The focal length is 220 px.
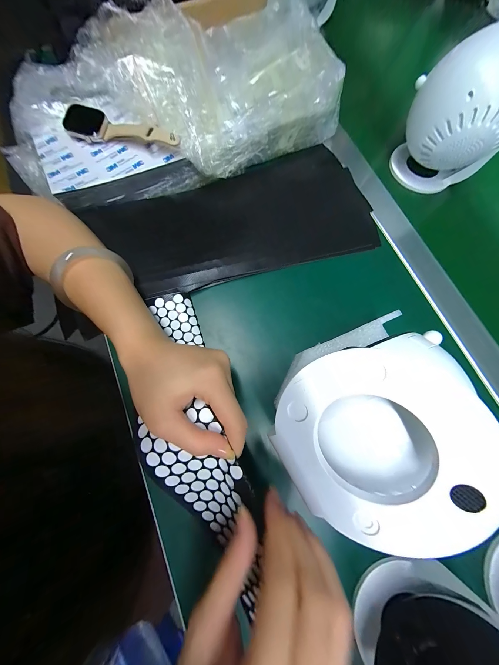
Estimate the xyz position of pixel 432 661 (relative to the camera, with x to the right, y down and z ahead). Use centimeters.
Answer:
(10.6, 19.1, 12.6)

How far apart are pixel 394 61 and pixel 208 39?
110.6 centimetres

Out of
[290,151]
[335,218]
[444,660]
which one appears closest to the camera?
[444,660]

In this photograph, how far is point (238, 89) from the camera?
0.831 ft

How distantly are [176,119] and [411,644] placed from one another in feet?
1.54

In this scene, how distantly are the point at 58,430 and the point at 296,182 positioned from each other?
0.53 metres

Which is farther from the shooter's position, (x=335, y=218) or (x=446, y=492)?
(x=335, y=218)

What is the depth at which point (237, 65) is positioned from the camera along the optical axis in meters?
0.25

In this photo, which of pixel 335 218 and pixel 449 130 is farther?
pixel 335 218

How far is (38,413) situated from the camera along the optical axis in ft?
1.09

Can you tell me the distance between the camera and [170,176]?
0.26 m

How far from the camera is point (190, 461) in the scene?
6.02 inches

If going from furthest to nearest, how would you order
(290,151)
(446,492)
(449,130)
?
(290,151)
(449,130)
(446,492)

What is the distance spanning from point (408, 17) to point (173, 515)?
1.50 meters

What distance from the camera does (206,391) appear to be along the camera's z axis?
137mm

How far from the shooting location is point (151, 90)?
23.3 cm

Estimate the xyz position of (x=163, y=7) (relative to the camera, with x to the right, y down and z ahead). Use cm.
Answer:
(-8.7, -33.0, 22.1)

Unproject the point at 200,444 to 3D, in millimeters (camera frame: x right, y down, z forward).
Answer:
(-31, 71, 137)

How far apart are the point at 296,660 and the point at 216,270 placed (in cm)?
25.6

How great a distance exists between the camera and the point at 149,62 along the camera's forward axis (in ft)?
0.74

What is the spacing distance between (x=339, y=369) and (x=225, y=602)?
5.01 inches

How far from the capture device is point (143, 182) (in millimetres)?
250

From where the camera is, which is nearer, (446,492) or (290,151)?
(446,492)
